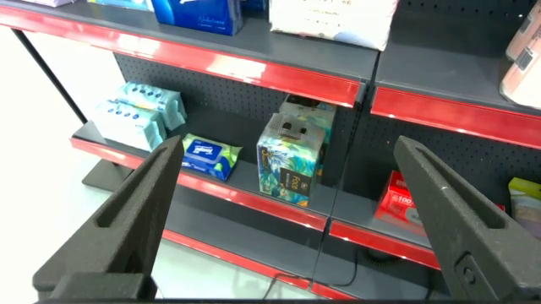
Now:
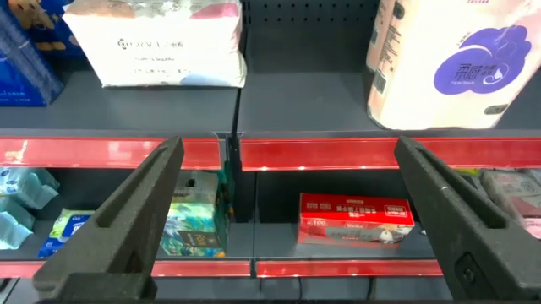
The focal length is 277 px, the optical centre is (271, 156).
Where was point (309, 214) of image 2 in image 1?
[397, 190]
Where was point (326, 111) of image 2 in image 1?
[458, 81]
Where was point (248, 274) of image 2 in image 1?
[322, 229]
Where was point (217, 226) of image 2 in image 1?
[314, 173]
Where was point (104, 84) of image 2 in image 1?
[273, 28]
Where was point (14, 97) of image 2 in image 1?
[216, 25]
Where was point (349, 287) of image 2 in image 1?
[404, 289]
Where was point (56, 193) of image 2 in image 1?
[183, 122]
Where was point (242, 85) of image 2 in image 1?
[382, 49]
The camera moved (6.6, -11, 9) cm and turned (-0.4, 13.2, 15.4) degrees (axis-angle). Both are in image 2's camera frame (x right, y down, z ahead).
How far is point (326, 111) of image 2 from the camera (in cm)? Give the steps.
Match in image 1: (458, 81)
Lens distortion: small
Without the rotation = (458, 81) rotated by (0.4, -13.2, -15.4) degrees = (354, 53)
Disparity in y = 53 − 111 = -58 px
Pixels from centre = 53 − 156 = -103 px
Depth = (focal length × move down − pixels from centre × move ahead) ÷ disparity = (277 × (-11) − (-103) × 9) ÷ (-58) = (-3047 − (-927)) ÷ (-58) = -2120 ÷ (-58) = 36.6 cm
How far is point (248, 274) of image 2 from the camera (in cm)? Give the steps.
Match in image 1: (322, 229)
Lens distortion: small
Without the rotation = (322, 229) rotated by (0.4, -13.2, -15.4) degrees = (275, 218)
Disparity in y = 218 − 274 = -56 px
Pixels from centre = 218 − 156 = 62 px
Depth = (focal length × move down − pixels from centre × move ahead) ÷ disparity = (277 × (-11) − 62 × 9) ÷ (-56) = (-3047 − 558) ÷ (-56) = -3605 ÷ (-56) = 64.4 cm
